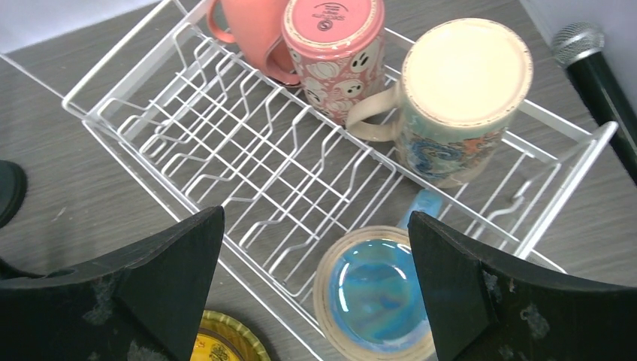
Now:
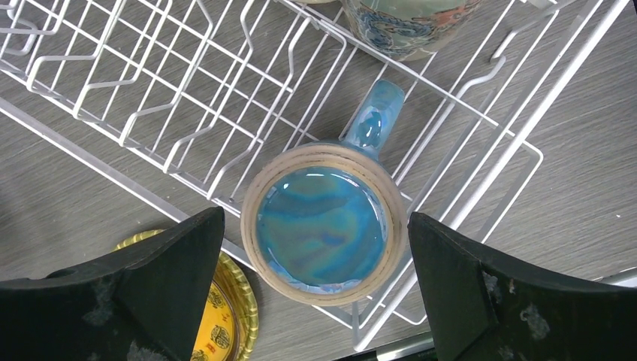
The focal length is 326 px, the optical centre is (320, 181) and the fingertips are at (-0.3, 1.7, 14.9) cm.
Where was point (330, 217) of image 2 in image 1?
[389, 284]
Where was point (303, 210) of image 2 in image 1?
[366, 276]
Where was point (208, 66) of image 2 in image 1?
[286, 177]
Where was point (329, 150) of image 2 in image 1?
[389, 228]
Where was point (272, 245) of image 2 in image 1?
[339, 306]
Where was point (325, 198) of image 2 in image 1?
[384, 266]
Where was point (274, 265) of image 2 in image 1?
[340, 324]
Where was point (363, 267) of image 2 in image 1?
[417, 329]
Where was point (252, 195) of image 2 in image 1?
[326, 260]
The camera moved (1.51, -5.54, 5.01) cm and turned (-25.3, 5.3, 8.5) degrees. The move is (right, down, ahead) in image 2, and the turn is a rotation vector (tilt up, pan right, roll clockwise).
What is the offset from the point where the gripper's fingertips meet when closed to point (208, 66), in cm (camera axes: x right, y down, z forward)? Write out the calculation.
In image 1: (286, 177)
Lens distortion: small
With the camera's turn undone = (286, 177) rotated by (25.3, -5.3, -8.5) degrees = (237, 30)
Shift in y = 30 - 66 = -36 px
Pixels from centre = 30 - 181 = -151 px
Depth = (focal length * move down - pixels from centre * move ahead) / shift = (326 * (-5.54) - (-151) * 5.01) / (-36) = (-1806.04 - (-756.51)) / (-36) = -1049.53 / (-36) = 29.2 cm
Right of the camera = (x - centre x) * depth / focal length = (208 - 320) * 29.2 / 326 = -10.0 cm
Down from the camera = (y - centre y) * depth / focal length = (66 - 181) * 29.2 / 326 = -10.3 cm
Offset = (right, down, depth) - fingertips = (-10.0, -10.3, 29.2) - (-0.3, 1.7, 14.9) = (-9.7, -12.0, 14.3) cm
If I closed now, would that point be between the fingertips? no
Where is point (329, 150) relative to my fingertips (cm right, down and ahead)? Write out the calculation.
In image 1: (389, 228)
Lens distortion: small
With the camera's turn undone = (389, 228) rotated by (25.3, -5.3, -8.5) degrees = (355, 73)
Shift in y = 73 - 150 = -77 px
Pixels from centre = 73 - 181 = -108 px
Depth = (focal length * move down - pixels from centre * move ahead) / shift = (326 * (-5.54) - (-108) * 5.01) / (-77) = (-1806.04 - (-541.08)) / (-77) = -1264.96 / (-77) = 16.4 cm
Right of the camera = (x - centre x) * depth / focal length = (329 - 320) * 16.4 / 326 = 0.5 cm
Down from the camera = (y - centre y) * depth / focal length = (150 - 181) * 16.4 / 326 = -1.6 cm
Offset = (right, down, depth) - fingertips = (0.5, -1.6, 16.4) - (-0.3, 1.7, 14.9) = (0.8, -3.3, 1.5) cm
If I closed now, would that point be between the fingertips? no
